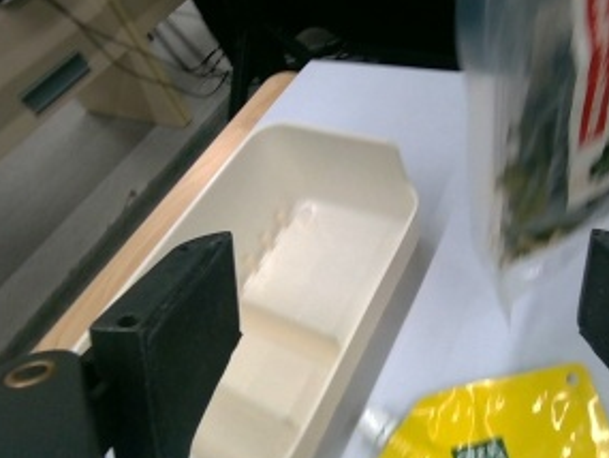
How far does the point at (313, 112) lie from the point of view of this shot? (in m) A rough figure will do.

Approx. 0.53 metres

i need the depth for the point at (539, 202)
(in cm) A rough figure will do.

Approx. 20 centimetres

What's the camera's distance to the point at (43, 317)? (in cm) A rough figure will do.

Approx. 138 centimetres

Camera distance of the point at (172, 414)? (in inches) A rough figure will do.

Approx. 3 inches

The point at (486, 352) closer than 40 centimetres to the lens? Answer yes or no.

Yes

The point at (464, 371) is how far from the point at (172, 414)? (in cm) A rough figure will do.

Approx. 27 centimetres

